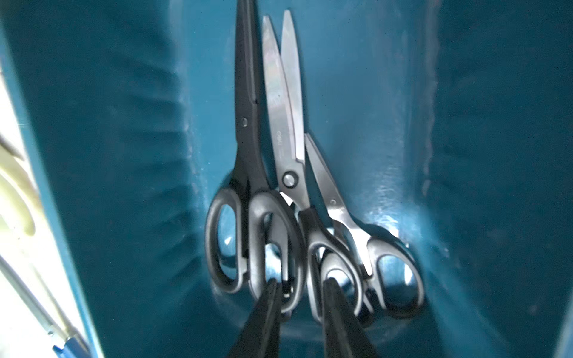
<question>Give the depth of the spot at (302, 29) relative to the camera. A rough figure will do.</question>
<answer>10 centimetres</answer>
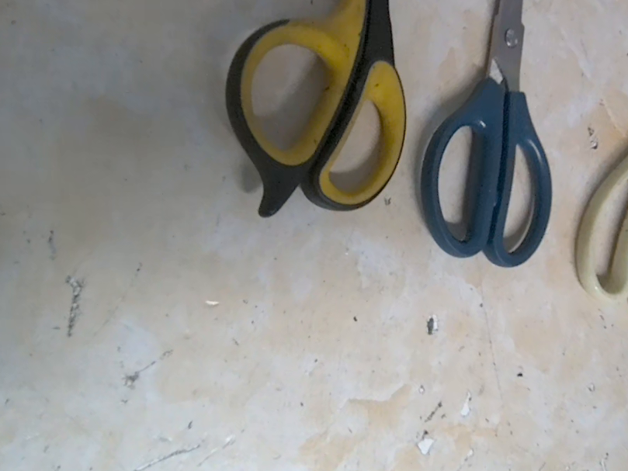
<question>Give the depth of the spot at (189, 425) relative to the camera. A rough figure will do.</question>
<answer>17 centimetres</answer>
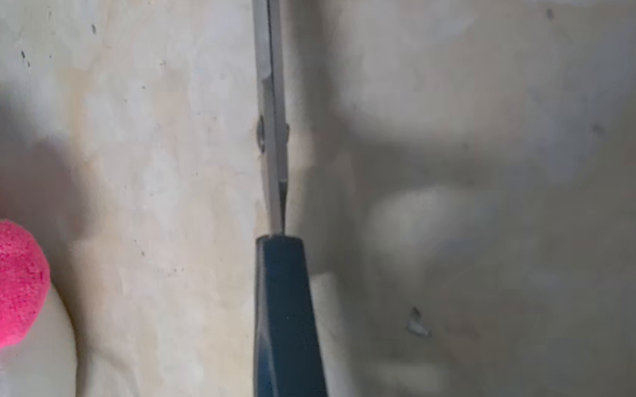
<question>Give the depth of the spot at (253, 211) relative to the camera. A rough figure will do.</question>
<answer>13 centimetres</answer>
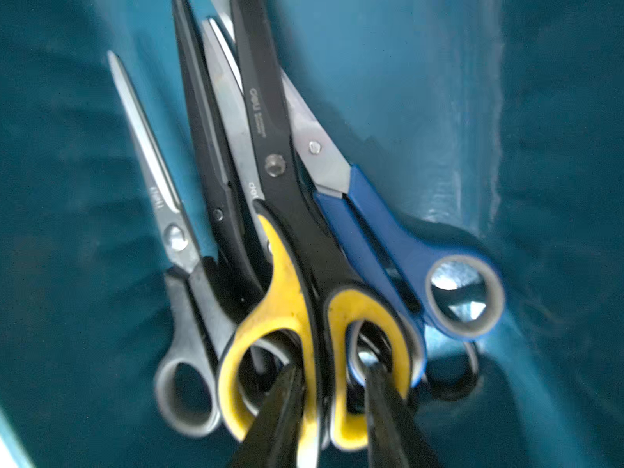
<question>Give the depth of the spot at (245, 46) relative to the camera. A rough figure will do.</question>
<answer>9 centimetres</answer>
